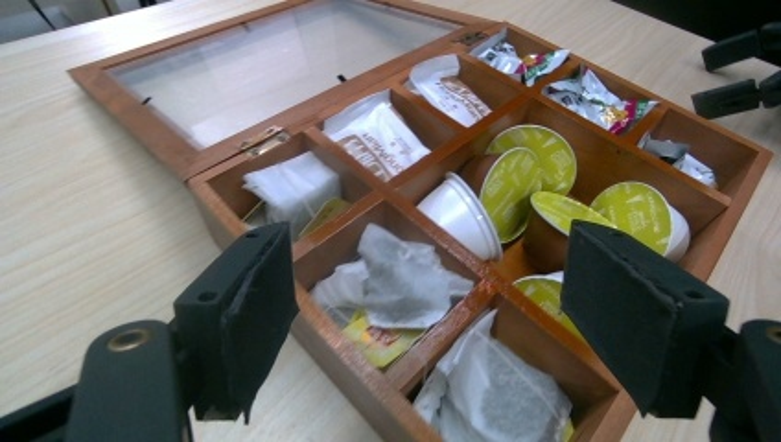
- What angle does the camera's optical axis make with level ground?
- about 52°
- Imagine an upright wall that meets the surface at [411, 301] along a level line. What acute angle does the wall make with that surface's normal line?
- about 20°
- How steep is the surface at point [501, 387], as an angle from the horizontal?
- about 5°
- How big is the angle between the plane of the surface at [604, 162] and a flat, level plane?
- about 88°
